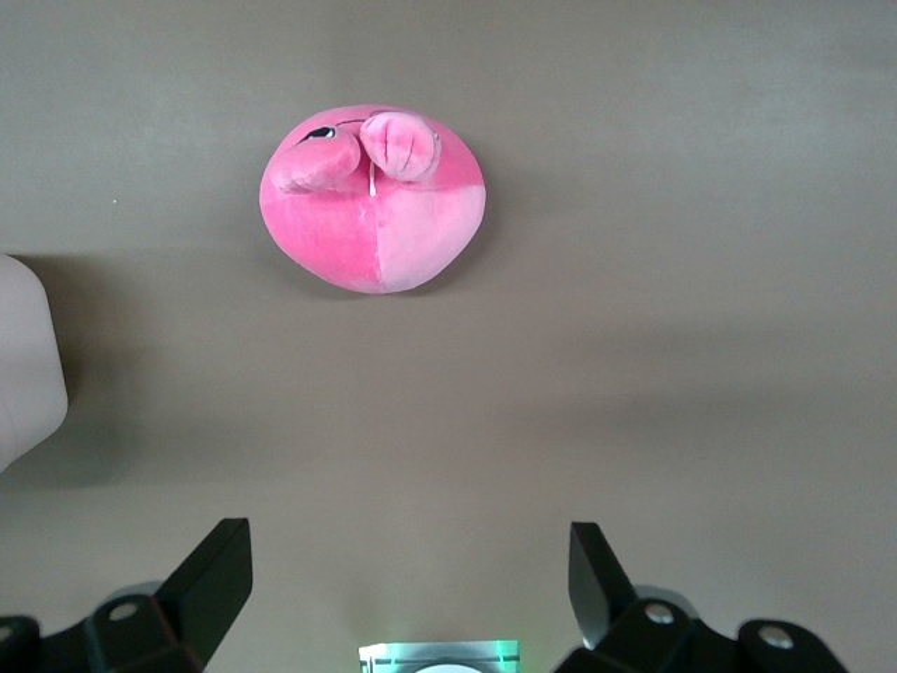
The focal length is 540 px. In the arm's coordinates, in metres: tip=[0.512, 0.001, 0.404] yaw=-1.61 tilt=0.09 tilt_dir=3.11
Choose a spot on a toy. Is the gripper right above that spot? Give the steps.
Toy: at (372, 195)
Going straight down, the gripper lands at: (436, 316)
Offset right in the image ~ -0.041 m
Offset up in the image ~ 0.113 m
Image right, in the arm's axes = (cos(yaw), sin(yaw)) = (cos(-1.61), sin(-1.61)) = (-0.039, -0.999)
Image up, in the arm's axes = (-sin(yaw), cos(yaw)) = (0.999, -0.039)
Move = offset right * image right + offset up * image up = -0.041 * (-0.039, -0.999) + 0.113 * (0.999, -0.039) = (0.114, 0.037) m
Goal = tip + move = (0.512, 0.001) + (0.114, 0.037) = (0.626, 0.038) m
Distance to move = sqrt(0.114**2 + 0.037**2) = 0.120 m
Lined up (within 0.02 m)? 0.120 >= 0.02, so no
